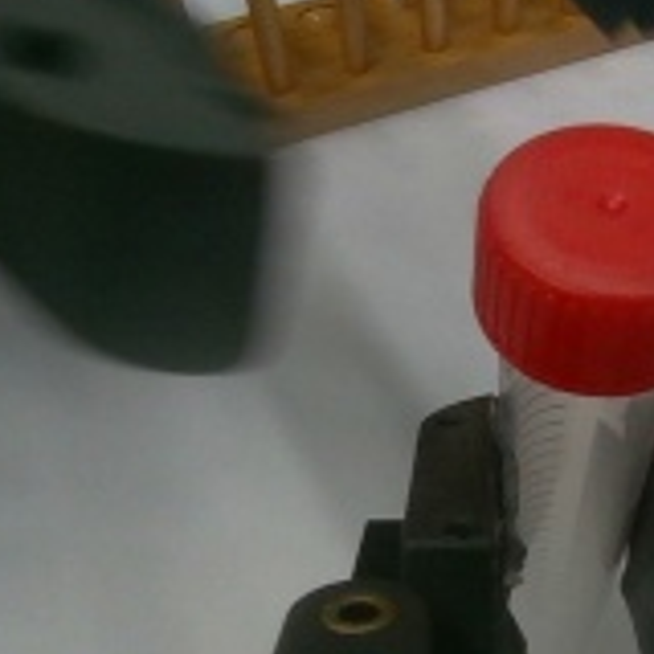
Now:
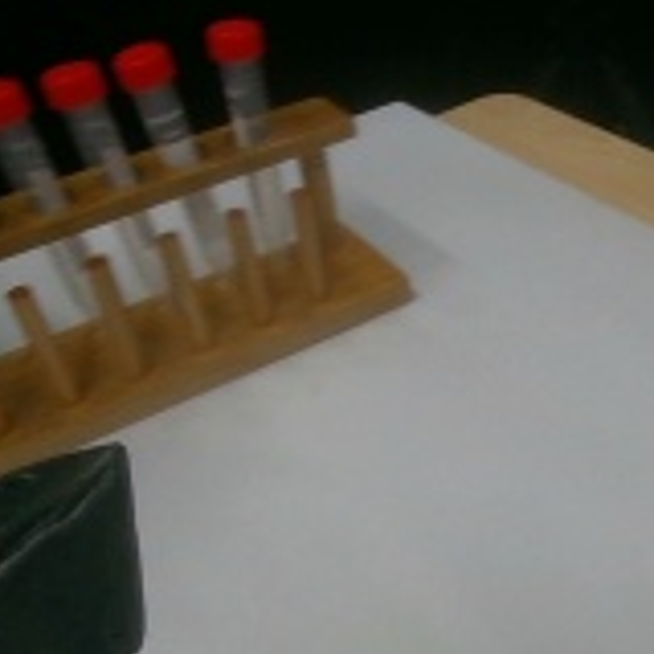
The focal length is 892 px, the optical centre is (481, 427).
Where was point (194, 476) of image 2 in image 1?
[417, 195]
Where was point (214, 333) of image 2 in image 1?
[447, 32]
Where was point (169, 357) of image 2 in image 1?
[394, 54]
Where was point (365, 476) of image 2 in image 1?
hidden
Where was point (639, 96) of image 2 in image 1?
out of view
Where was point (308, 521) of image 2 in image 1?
hidden
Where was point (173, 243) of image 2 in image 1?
out of view
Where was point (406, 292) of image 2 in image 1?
out of view
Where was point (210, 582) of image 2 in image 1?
[438, 316]
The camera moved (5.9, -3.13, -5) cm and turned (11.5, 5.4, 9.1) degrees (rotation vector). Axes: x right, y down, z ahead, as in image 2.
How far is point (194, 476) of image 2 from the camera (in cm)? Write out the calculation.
Same point in image 1: (417, 195)
Lens distortion: small
Without the rotation = (417, 195) rotated by (-11.5, -5.4, -9.1) degrees = (314, 396)
Parallax in x = 314 - 194 = 120 px
Pixels from centre = 314 - 481 = -167 px
Depth = (focal length * move right - pixels from centre * move ahead) / parallax = (892 * 5.9 - (-167) * (-5)) / 120 = (5262.8 - 835) / 120 = 4427.8 / 120 = 36.9 cm
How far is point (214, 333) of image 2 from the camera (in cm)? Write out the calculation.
Same point in image 1: (447, 32)
Lens distortion: small
Without the rotation = (447, 32) rotated by (-11.5, -5.4, -9.1) degrees = (322, 244)
Parallax in x = 322 - 214 = 108 px
Pixels from centre = 322 - 481 = -159 px
Depth = (focal length * move right - pixels from centre * move ahead) / parallax = (892 * 5.9 - (-159) * (-5)) / 108 = (5262.8 - 795) / 108 = 4467.8 / 108 = 41.4 cm
